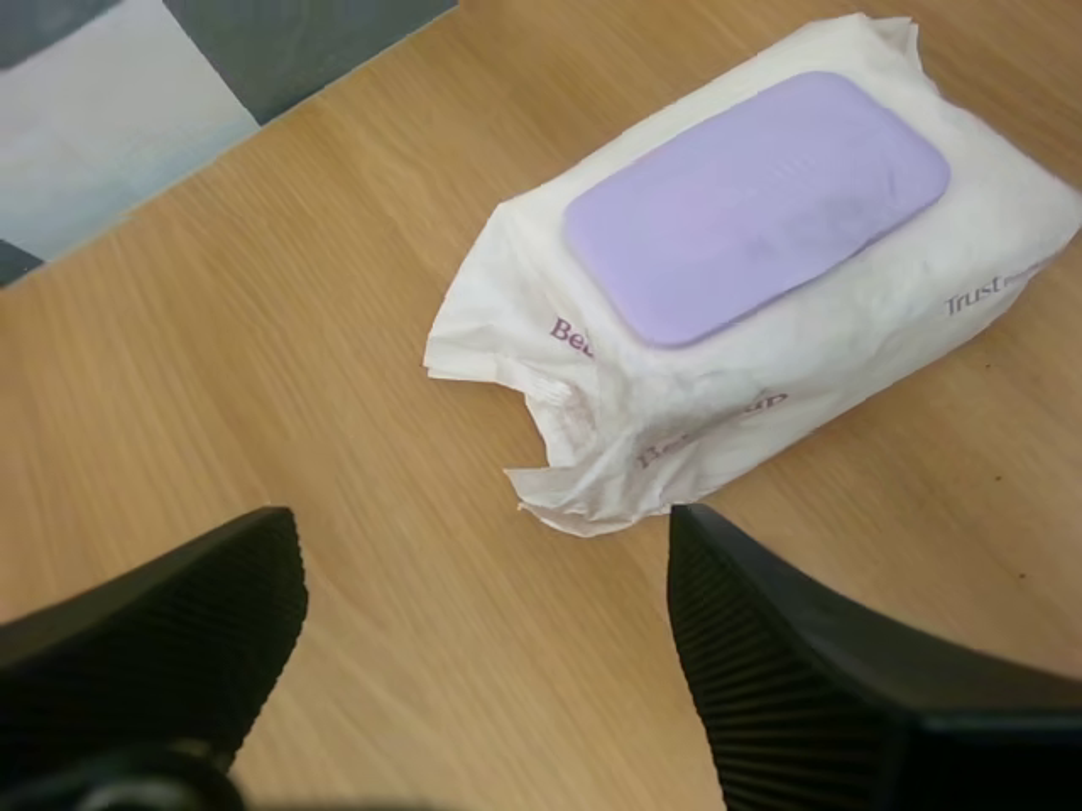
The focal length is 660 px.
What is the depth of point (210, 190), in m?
0.346
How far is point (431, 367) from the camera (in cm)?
24.3
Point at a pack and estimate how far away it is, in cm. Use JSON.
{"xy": [677, 408], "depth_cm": 19.0}
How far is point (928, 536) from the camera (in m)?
0.231
